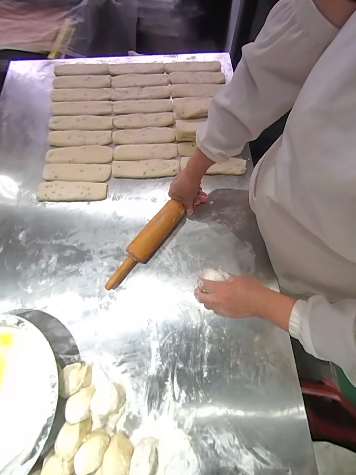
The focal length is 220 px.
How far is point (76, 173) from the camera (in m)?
0.613
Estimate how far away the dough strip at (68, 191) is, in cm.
60.0
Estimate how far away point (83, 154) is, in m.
0.634
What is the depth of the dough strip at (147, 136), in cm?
67.3
